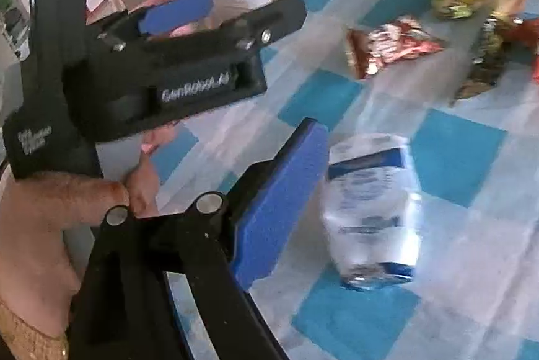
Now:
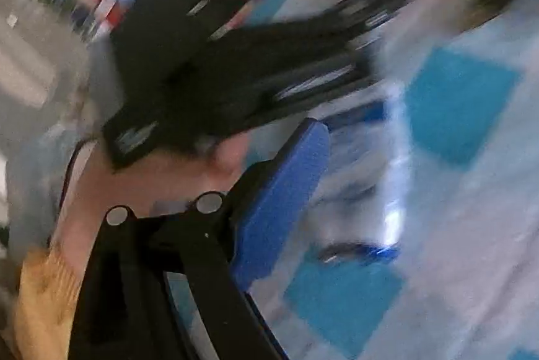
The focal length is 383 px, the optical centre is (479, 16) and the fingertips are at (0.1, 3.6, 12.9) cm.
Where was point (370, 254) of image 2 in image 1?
[387, 277]
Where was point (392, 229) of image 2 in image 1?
[410, 253]
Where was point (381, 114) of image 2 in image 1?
[399, 160]
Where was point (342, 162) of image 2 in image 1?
[362, 198]
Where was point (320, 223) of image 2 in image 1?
[343, 251]
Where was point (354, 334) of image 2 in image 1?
[371, 353]
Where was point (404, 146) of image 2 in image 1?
[415, 187]
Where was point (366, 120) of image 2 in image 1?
[384, 165]
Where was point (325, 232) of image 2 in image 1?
[347, 258]
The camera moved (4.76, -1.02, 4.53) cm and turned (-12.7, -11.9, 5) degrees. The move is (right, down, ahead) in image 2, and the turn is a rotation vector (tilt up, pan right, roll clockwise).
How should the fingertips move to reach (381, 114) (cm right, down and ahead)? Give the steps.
Same point in image 1: (399, 160)
Lens distortion: significant, but it mostly cancels in the depth
With the camera's turn undone = (399, 160) rotated by (12.7, 11.9, -5) degrees = (490, 70)
Parallax in x = 490 - 381 = 109 px
Pixels from centre = 490 - 479 = 11 px
Depth = (focal length · move right - pixels from centre · move ahead) / parallax = (383 · 4.76 - 11 · 4.53) / 109 = (1823.08 - 49.83) / 109 = 1773.25 / 109 = 16.3 cm
Right of the camera ≈ -4.4 cm
Down from the camera ≈ 4.3 cm
Offset = (right, down, depth) - fingertips = (-4.4, 4.3, 16.3) - (0.1, 3.6, 12.9) = (-4.5, 0.7, 3.4) cm
Between the fingers? no
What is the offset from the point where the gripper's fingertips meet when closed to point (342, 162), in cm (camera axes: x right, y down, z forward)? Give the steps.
Same point in image 1: (362, 198)
Lens distortion: significant, but it mostly cancels in the depth
With the camera's turn undone = (362, 198) rotated by (12.7, 11.9, -5) degrees = (461, 103)
Parallax in x = 461 - 342 = 119 px
Pixels from centre = 461 - 479 = -18 px
Depth = (focal length · move right - pixels from centre · move ahead) / parallax = (383 · 4.76 - (-18) · 4.53) / 119 = (1823.08 - (-81.54)) / 119 = 1904.62 / 119 = 16.0 cm
Right of the camera ≈ -6.3 cm
Down from the camera ≈ 6.8 cm
Offset = (right, down, depth) - fingertips = (-6.3, 6.8, 16.0) - (0.1, 3.6, 12.9) = (-6.4, 3.2, 3.1) cm
Between the fingers? no
